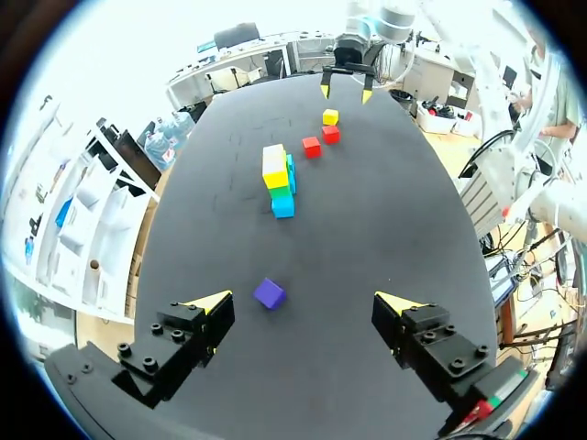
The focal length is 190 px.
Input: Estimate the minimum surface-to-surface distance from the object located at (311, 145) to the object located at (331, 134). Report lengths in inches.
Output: 0.9
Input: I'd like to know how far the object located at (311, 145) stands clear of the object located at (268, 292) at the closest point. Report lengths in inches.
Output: 9.8
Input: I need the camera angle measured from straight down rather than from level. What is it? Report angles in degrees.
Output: 31
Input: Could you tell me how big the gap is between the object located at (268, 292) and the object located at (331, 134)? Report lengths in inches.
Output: 11.8
